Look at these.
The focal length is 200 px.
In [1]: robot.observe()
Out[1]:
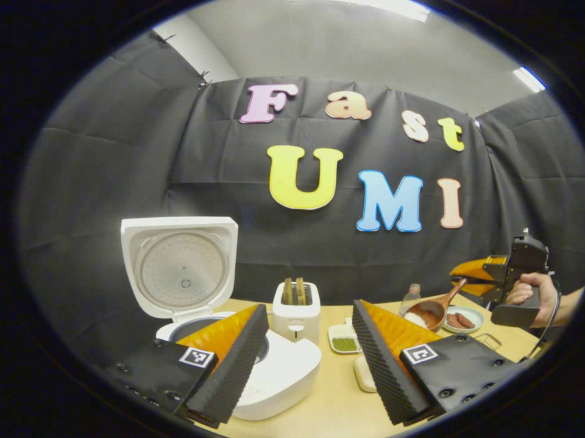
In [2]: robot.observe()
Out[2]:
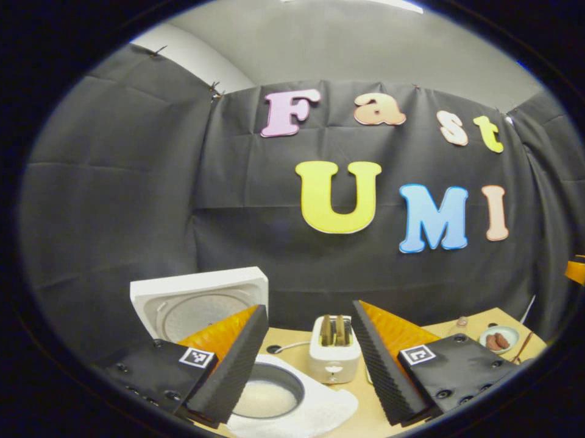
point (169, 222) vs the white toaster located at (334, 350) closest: the white toaster located at (334, 350)
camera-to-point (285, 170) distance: 85.6 centimetres
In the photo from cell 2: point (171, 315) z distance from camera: 23.8 centimetres
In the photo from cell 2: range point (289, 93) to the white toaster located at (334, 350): 128.9 centimetres
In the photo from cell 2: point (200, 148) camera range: 94.2 centimetres
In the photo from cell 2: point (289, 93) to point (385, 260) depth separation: 13.4 centimetres
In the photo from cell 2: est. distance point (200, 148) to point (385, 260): 114.0 centimetres
